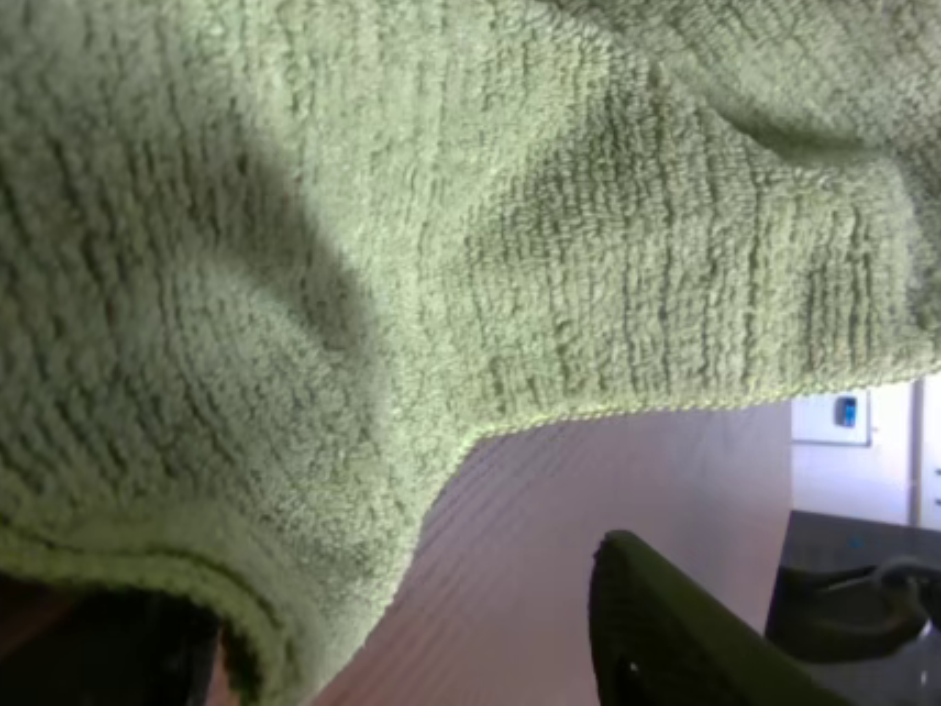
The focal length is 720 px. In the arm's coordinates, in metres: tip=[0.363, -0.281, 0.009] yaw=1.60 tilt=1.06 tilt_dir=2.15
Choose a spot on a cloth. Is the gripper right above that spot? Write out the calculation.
Cloth: at (220, 207)
Spot straight below the gripper: (302, 544)
Offset right in the picture ≈ -0.015 m
Offset up in the picture ≈ 0.046 m
Picture right, in the arm's axes = (cos(yaw), sin(yaw)) = (cos(1.60), sin(1.60)) = (-0.029, 1.000)
Picture up, in the arm's axes = (-sin(yaw), cos(yaw)) = (-1.000, -0.029)
Move = offset right · picture right + offset up · picture up = -0.015 · (-0.029, 1.000) + 0.046 · (-1.000, -0.029) = (-0.046, -0.016) m
Target = tip + move = (0.363, -0.281) + (-0.046, -0.016) = (0.317, -0.297) m
Distance to move = √((-0.046)² + (-0.016)²) = 0.049 m
Lined up (within 0.02 m)? 0.049 ≥ 0.02, so no
